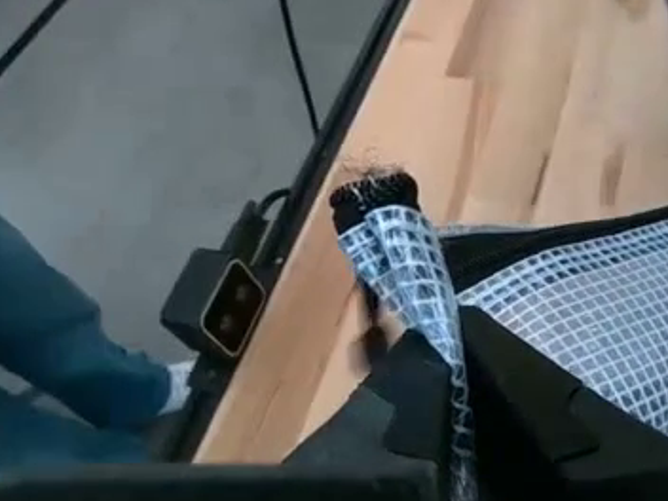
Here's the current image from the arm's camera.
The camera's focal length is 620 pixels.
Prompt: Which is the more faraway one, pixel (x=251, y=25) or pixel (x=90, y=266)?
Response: pixel (x=251, y=25)

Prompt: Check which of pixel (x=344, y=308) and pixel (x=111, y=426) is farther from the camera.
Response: pixel (x=111, y=426)

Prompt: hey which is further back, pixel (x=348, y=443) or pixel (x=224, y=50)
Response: pixel (x=224, y=50)

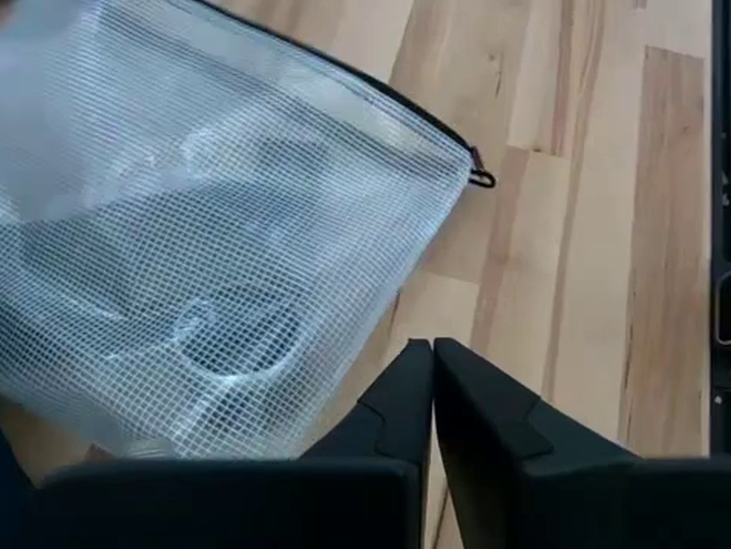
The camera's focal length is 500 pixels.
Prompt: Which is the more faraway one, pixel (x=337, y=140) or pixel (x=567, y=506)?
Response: pixel (x=337, y=140)

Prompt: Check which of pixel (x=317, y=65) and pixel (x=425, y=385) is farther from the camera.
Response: pixel (x=317, y=65)

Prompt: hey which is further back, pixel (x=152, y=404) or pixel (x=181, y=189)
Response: pixel (x=181, y=189)

